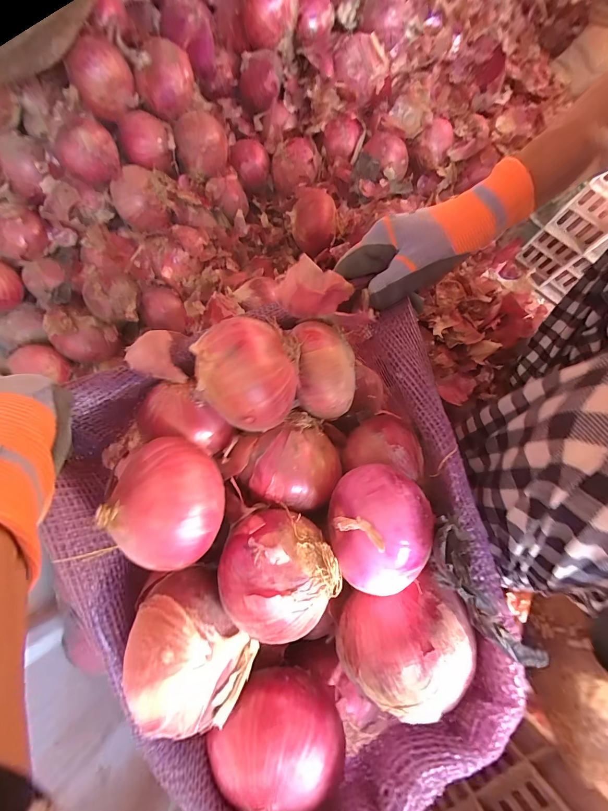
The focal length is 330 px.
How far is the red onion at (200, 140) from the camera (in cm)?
49.5
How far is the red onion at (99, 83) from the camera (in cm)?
41.6
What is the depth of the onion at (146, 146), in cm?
47.0
